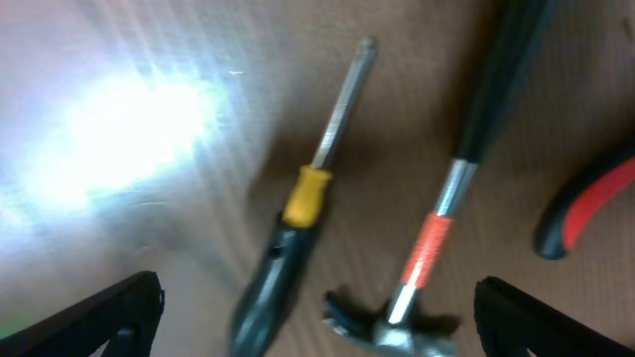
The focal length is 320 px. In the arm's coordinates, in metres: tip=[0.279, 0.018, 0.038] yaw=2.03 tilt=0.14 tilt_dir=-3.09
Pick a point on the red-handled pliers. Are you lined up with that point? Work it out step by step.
Red-handled pliers: pixel (607, 175)
Spot straight below the gripper: (312, 233)
Gap right in the image ≈ 0.119 m
Gap up in the image ≈ 0.024 m
Image right, in the arm's axes = (cos(yaw), sin(yaw)) = (cos(2.03), sin(2.03)) = (-0.443, 0.896)
Image up, in the arm's axes = (-sin(yaw), cos(yaw)) = (-0.896, -0.443)
Move = gap right × image right + gap up × image up = 0.119 × (-0.443, 0.896) + 0.024 × (-0.896, -0.443) = (-0.074, 0.096) m
New position = tip + move = (0.279, 0.018) + (-0.074, 0.096) = (0.205, 0.114) m
Distance to move = √((-0.074)² + 0.096²) = 0.121 m
Lined up (within 0.02 m)? 0.121 ≥ 0.02, so no
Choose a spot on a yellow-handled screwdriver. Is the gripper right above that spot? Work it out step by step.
Yellow-handled screwdriver: pixel (265, 305)
Spot straight below the gripper: (312, 233)
Gap right in the image ≈ -0.020 m
Gap up in the image ≈ -0.033 m
Image right, in the arm's axes = (cos(yaw), sin(yaw)) = (cos(2.03), sin(2.03)) = (-0.443, 0.896)
Image up, in the arm's axes = (-sin(yaw), cos(yaw)) = (-0.896, -0.443)
Move = gap right × image right + gap up × image up = -0.020 × (-0.443, 0.896) + (-0.033) × (-0.896, -0.443) = (0.038, -0.003) m
New position = tip + move = (0.279, 0.018) + (0.038, -0.003) = (0.317, 0.015) m
Distance to move = √(0.038² + (-0.003)²) = 0.038 m
Lined up (within 0.02 m)? 0.038 ≥ 0.02, so no
